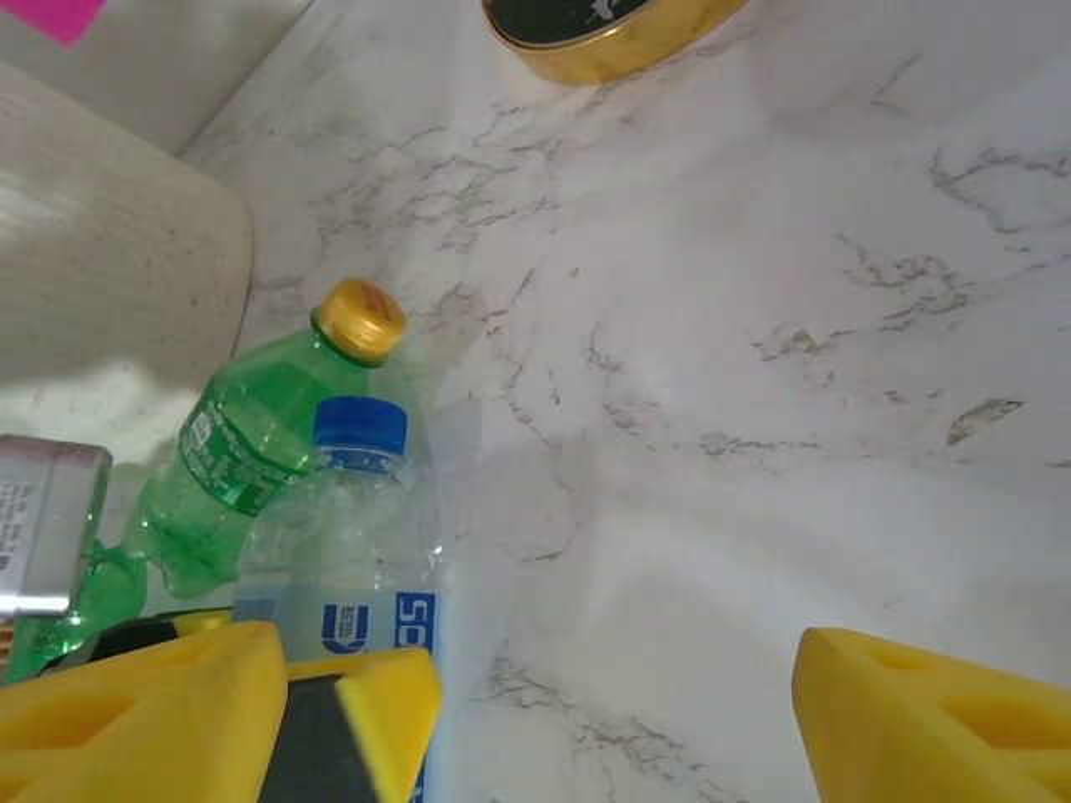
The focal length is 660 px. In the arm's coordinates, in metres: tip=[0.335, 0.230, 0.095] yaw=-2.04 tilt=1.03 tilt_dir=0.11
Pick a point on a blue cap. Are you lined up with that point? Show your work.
Blue cap: at (352, 422)
Spot straight below the gripper: (778, 663)
Gap right in the image ≈ -0.110 m
Gap up in the image ≈ 0.071 m
Image right, in the arm's axes = (cos(yaw), sin(yaw)) = (cos(-2.04), sin(-2.04)) = (-0.452, -0.892)
Image up, in the arm's axes = (-sin(yaw), cos(yaw)) = (0.892, -0.452)
Move = gap right × image right + gap up × image up = -0.110 × (-0.452, -0.892) + 0.071 × (0.892, -0.452) = (0.113, 0.066) m
Target = tip + move = (0.335, 0.230) + (0.113, 0.066) = (0.448, 0.296) m
Distance to move = √(0.113² + 0.066²) = 0.131 m
Lined up (within 0.02 m)? 0.131 ≥ 0.02, so no
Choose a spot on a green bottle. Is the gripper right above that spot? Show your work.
Green bottle: at (243, 447)
Spot straight below the gripper: (778, 663)
Gap right in the image ≈ -0.159 m
Gap up in the image ≈ 0.070 m
Image right, in the arm's axes = (cos(yaw), sin(yaw)) = (cos(-2.04), sin(-2.04)) = (-0.452, -0.892)
Image up, in the arm's axes = (-sin(yaw), cos(yaw)) = (0.892, -0.452)
Move = gap right × image right + gap up × image up = -0.159 × (-0.452, -0.892) + 0.070 × (0.892, -0.452) = (0.134, 0.110) m
Target = tip + move = (0.335, 0.230) + (0.134, 0.110) = (0.469, 0.340) m
Distance to move = √(0.134² + 0.110²) = 0.173 m
Lined up (within 0.02 m)? 0.173 ≥ 0.02, so no
